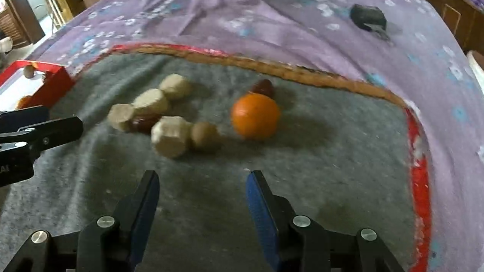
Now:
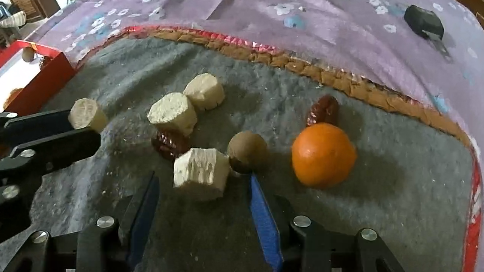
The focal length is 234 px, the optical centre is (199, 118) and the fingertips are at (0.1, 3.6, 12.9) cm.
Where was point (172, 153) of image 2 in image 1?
[150, 127]
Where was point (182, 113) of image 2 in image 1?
[157, 101]
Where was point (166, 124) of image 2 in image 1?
[146, 109]
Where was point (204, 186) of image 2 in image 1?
[172, 138]
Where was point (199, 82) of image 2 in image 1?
[170, 80]
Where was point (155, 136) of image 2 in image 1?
[138, 120]
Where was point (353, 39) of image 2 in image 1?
[293, 38]
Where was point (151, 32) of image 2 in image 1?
[134, 48]
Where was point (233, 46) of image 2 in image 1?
[196, 53]
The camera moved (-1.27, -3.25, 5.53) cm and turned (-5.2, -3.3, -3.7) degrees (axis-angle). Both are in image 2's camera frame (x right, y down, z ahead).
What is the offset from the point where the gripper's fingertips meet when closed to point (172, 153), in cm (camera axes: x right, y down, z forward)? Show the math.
In image 1: (150, 127)
Lens distortion: small
Corrected for the turn = (150, 127) rotated by (5.2, 3.3, 3.7) degrees = (164, 103)
Parallax in y = 103 - 153 = -50 px
Pixels from centre = 103 - 118 = -15 px
Depth = (focal length · move down - pixels from centre · move ahead) / parallax = (234 · (-3.25) - (-15) · 5.53) / (-50) = (-760.5 - (-82.95)) / (-50) = -677.55 / (-50) = 13.6 cm
Right of the camera = (x - centre x) · depth / focal length = (172 - 199) · 13.6 / 234 = -1.6 cm
Down from the camera = (y - centre y) · depth / focal length = (153 - 118) · 13.6 / 234 = 2.0 cm
From the fingertips = (right, down, depth) - fingertips = (-1.6, 2.0, 13.6) - (0.1, 3.6, 12.9) = (-1.7, -1.6, 0.7) cm
Between the fingers? maybe
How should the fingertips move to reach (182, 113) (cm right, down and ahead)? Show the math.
In image 1: (157, 101)
Lens distortion: small
Corrected for the turn = (157, 101) rotated by (5.2, 3.3, 3.7) degrees = (172, 77)
Parallax in y = 77 - 113 = -36 px
Pixels from centre = 77 - 118 = -41 px
Depth = (focal length · move down - pixels from centre · move ahead) / parallax = (234 · (-3.25) - (-41) · 5.53) / (-36) = (-760.5 - (-226.73)) / (-36) = -533.77 / (-36) = 14.8 cm
Right of the camera = (x - centre x) · depth / focal length = (182 - 199) · 14.8 / 234 = -1.1 cm
Down from the camera = (y - centre y) · depth / focal length = (113 - 118) · 14.8 / 234 = -0.3 cm
From the fingertips = (right, down, depth) - fingertips = (-1.1, -0.3, 14.8) - (0.1, 3.6, 12.9) = (-1.2, -3.9, 1.9) cm
Between the fingers? no
